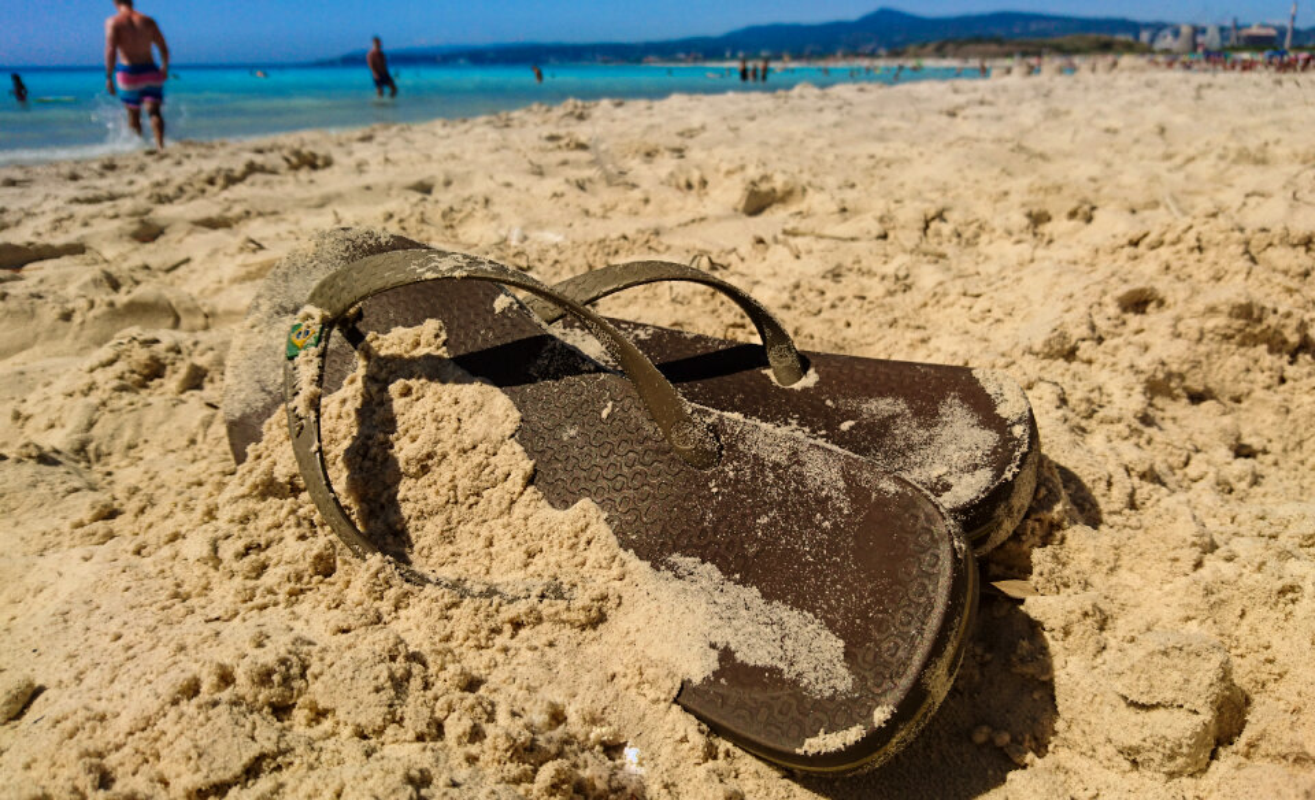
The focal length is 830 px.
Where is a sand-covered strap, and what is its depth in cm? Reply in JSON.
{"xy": [444, 267], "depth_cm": 22.0}
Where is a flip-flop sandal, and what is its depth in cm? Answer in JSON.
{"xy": [828, 402], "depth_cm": 27.5}
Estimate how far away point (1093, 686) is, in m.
0.22
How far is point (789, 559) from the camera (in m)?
0.21
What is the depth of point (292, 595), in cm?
22.3
